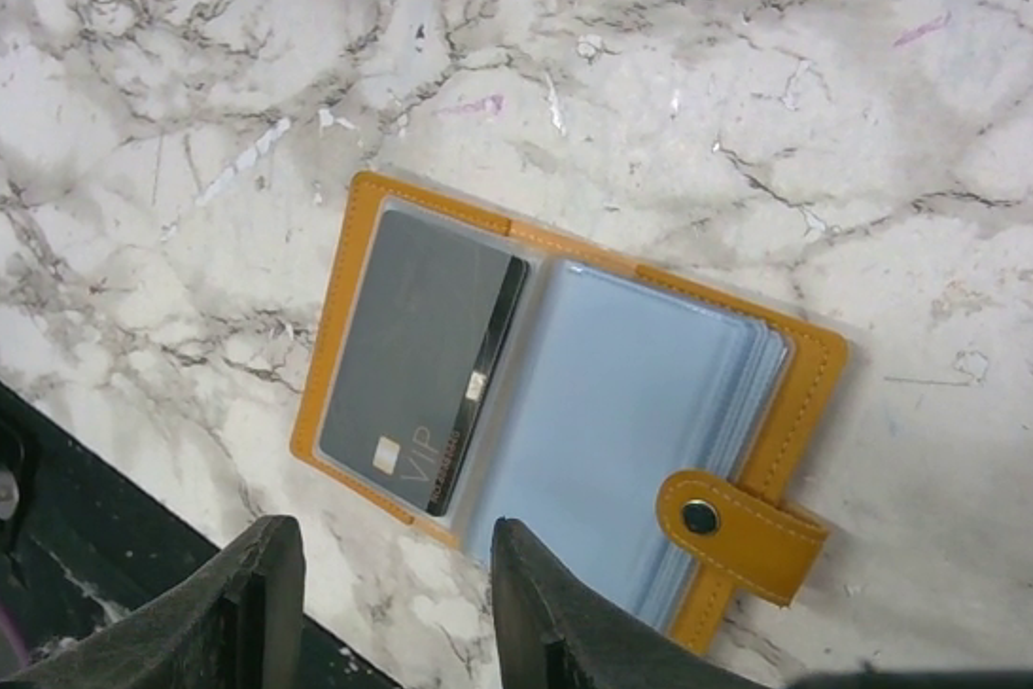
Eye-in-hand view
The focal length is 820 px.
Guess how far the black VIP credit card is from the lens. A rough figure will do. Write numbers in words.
twenty-five centimetres
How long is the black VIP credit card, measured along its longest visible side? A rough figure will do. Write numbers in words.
nine centimetres
